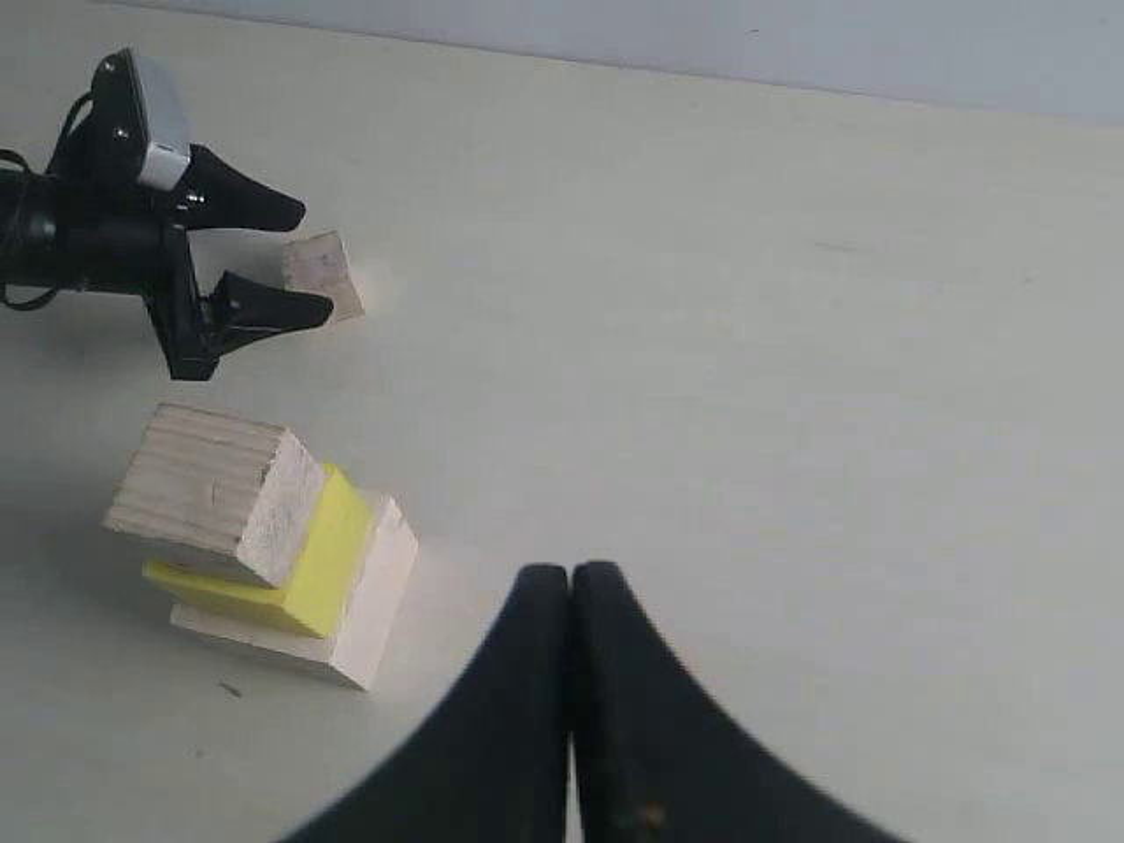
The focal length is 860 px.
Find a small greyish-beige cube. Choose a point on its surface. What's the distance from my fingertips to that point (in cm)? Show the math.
Where the fingertips would meet: pixel (570, 631), depth ≈ 12.0 cm
Small greyish-beige cube: pixel (220, 490), depth ≈ 30.3 cm
Ahead = object depth − fingertip depth = 30.3 − 12.0 = 18.3 cm
Right of the fingertips ≈ -11.9 cm
Down from the fingertips ≈ 0.2 cm
Total distance = √(ahead² + right² + down²) = √(18.3² + (-11.9)² + 0.2²) = 21.8 cm
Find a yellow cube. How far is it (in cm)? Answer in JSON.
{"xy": [306, 606], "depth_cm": 35.8}
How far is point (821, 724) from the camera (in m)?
0.435
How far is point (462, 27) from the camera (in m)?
0.653
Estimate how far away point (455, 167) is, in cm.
61.4
